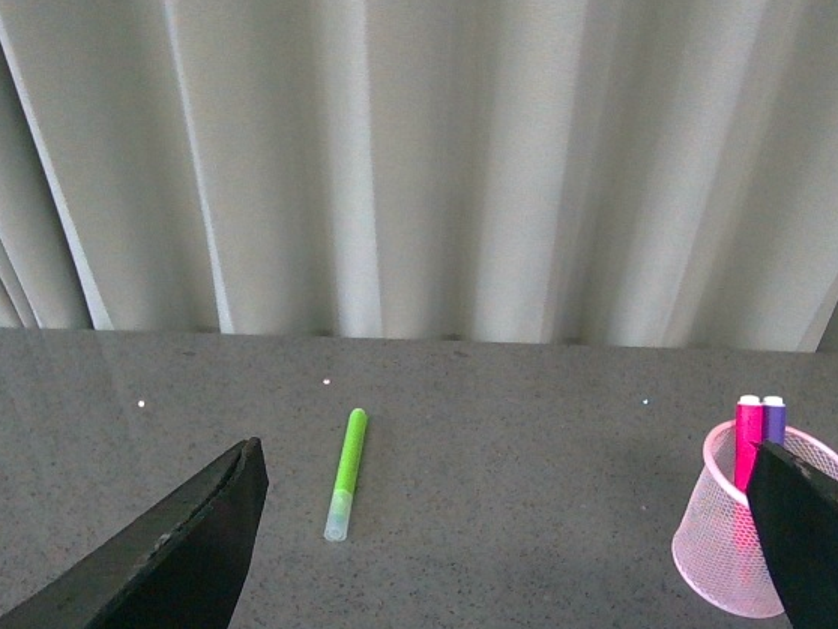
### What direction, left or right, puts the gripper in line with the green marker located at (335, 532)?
left

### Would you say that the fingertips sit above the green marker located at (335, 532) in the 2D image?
yes

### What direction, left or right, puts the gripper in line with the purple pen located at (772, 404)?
right

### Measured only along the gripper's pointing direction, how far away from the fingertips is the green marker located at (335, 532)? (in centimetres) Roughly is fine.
22 cm

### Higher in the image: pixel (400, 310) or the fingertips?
pixel (400, 310)

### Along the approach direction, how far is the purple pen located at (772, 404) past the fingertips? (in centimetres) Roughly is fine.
21 cm

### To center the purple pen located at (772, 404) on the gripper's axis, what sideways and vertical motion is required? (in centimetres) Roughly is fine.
right by 18 cm / down by 14 cm

